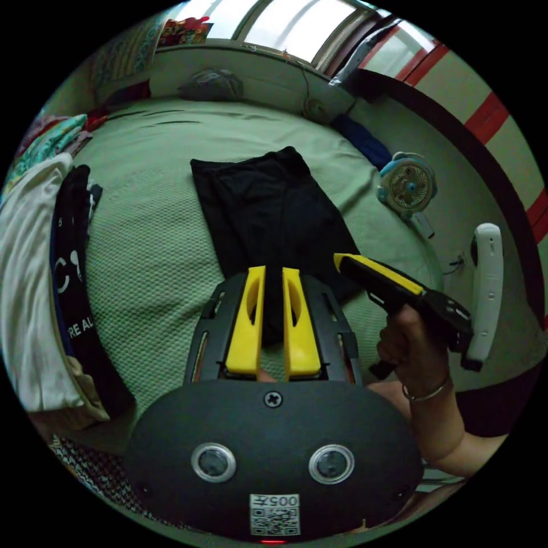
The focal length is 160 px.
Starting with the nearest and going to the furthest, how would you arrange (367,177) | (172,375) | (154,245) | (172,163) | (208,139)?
(172,375) < (154,245) < (172,163) < (208,139) < (367,177)

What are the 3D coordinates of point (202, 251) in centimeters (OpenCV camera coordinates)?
(-13.5, -4.9, 27.8)

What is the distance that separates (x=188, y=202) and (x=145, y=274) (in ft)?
0.594

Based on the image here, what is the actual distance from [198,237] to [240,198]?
136 mm

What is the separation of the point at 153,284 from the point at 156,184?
0.257 meters

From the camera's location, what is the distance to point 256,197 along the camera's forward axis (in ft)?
1.185

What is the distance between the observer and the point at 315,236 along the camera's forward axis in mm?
377

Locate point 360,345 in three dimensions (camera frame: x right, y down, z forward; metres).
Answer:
(0.203, 0.160, 0.333)

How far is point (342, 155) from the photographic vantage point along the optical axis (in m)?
0.796

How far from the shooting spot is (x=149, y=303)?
215 millimetres

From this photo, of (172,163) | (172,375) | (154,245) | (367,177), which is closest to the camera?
(172,375)

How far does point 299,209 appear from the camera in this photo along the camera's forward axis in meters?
0.392

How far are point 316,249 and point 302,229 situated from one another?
0.057m

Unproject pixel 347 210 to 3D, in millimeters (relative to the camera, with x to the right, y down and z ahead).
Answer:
(245, -229, 490)

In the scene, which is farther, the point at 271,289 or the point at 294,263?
the point at 294,263

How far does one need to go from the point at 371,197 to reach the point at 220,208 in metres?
0.714

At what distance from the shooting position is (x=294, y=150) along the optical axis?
42.0cm

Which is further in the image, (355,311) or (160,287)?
(355,311)

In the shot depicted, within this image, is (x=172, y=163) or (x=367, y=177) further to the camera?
(x=367, y=177)

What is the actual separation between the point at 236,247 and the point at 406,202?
3.238 ft

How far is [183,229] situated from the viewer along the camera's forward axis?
0.278 m

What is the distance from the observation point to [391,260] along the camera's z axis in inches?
20.07

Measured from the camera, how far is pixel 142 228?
0.240 metres
